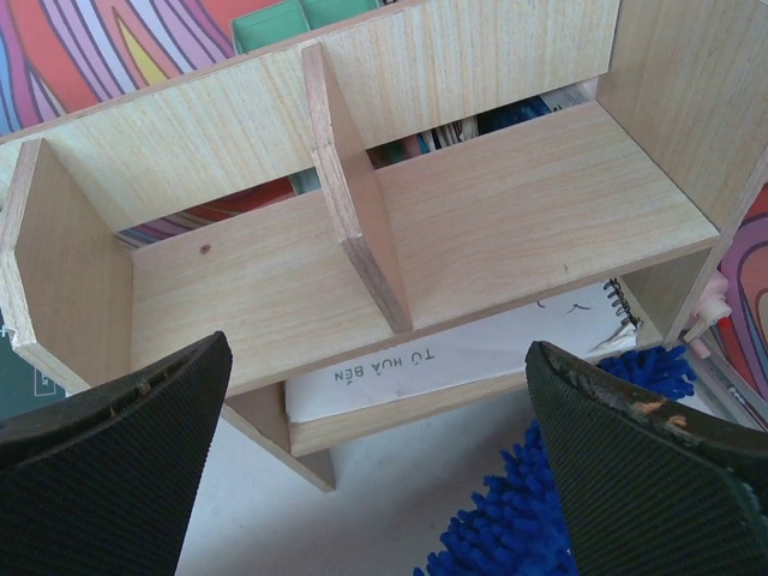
**What's the straight-line gap from fingertip to the white notebook at (580, 321)?**
11 inches.

**Sideways move to line up with the bookshelf at (550, 204), please.**
Right 4 inches.

**Robot self-check: advance 12 inches in gripper direction; still short of the bookshelf at (550, 204)? Yes or no?**
No.

